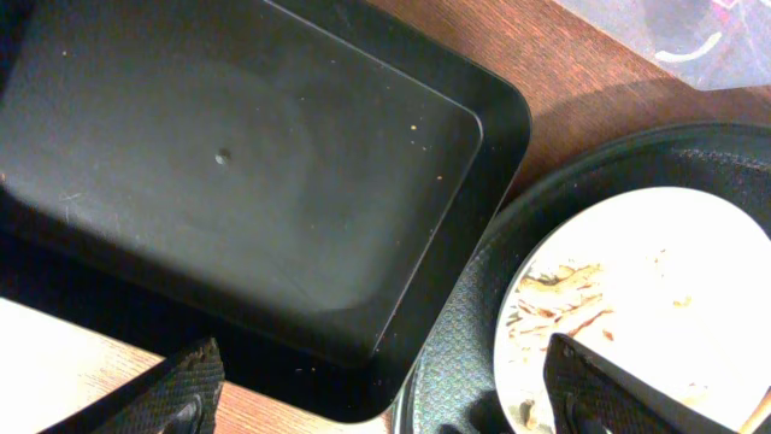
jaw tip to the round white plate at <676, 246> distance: 23.2 cm
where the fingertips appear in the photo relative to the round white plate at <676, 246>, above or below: Below
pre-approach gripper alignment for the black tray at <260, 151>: Left by 6.7 cm, up by 1.1 cm
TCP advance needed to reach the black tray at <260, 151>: 13.5 cm
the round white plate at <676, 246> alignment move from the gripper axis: Right by 18.1 cm, down by 5.0 cm
